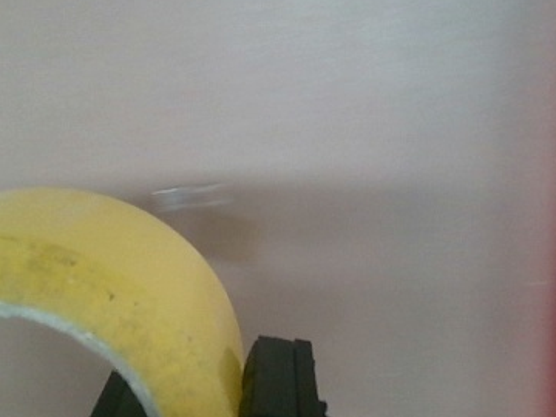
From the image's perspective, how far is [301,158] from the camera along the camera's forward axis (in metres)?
0.287

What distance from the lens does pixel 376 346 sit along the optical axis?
303mm

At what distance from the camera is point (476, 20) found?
276 millimetres

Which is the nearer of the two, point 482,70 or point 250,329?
point 482,70

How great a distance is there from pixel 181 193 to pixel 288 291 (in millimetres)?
71

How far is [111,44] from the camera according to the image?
0.278m

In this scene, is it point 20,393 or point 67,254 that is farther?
point 20,393

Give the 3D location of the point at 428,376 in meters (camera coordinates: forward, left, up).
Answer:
(0.305, -0.075, -0.083)

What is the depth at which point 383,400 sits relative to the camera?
1.007 feet

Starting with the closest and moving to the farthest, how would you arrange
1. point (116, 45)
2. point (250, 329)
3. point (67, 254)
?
point (67, 254) → point (116, 45) → point (250, 329)

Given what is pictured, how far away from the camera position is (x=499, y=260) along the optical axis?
0.294m

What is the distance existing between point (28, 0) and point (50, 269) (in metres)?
0.208

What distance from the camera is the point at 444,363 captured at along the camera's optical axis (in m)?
0.303

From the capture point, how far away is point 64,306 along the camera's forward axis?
116 mm

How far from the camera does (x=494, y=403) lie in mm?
306

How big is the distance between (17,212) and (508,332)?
24.9cm

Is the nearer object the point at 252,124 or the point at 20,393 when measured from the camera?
the point at 252,124

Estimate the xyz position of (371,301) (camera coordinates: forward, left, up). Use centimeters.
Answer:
(29.9, -4.6, -4.6)

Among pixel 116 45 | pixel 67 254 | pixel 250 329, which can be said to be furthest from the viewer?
pixel 250 329

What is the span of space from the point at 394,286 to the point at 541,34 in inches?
5.36

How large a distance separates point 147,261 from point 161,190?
16.2 cm

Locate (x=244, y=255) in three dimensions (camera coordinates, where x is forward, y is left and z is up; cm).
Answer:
(29.5, 1.7, -2.3)

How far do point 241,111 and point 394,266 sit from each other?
0.105 m
